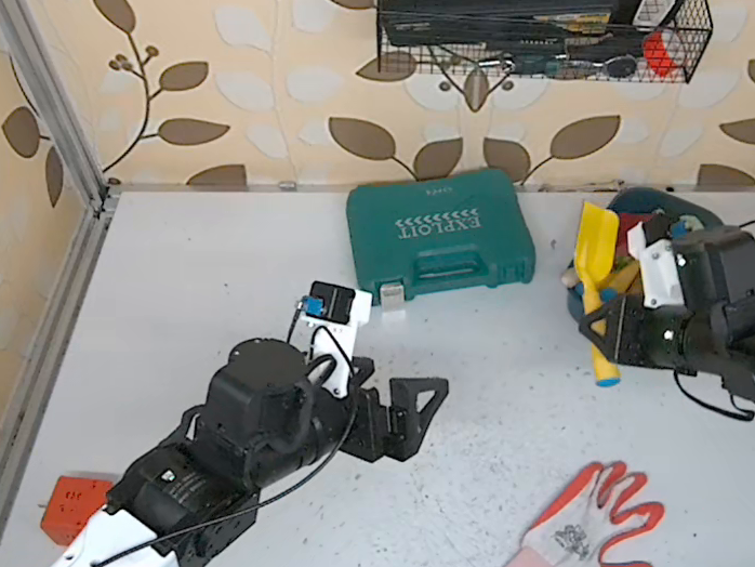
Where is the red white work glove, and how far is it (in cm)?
(559, 554), 86.6 cm
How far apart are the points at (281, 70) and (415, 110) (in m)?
0.197
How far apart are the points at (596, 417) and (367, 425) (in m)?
0.434
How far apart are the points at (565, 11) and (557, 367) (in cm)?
44.9
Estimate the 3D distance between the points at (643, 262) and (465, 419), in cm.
33.1
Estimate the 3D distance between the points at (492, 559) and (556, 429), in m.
0.184
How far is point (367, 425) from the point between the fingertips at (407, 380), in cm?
11.0
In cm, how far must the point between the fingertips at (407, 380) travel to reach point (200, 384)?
24.2
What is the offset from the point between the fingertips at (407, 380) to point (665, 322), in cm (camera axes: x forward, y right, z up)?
-3.8, 23.3, 5.7
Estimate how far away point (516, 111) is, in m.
1.156
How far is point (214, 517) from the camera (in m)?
0.534
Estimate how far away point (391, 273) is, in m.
1.065
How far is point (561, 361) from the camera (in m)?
1.046
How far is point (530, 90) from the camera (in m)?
1.131
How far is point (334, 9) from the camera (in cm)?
102.1
